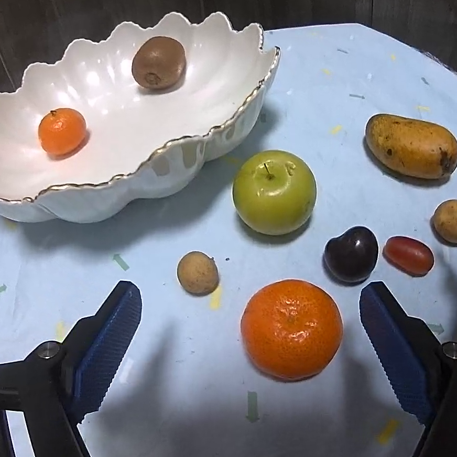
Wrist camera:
Depth of the white scalloped bowl @ [219, 98] from the viewer?
286 mm
Ignore everything else; how wide is the green apple @ [274, 188]?
46 mm
depth from camera for the green apple @ [274, 188]
169 mm
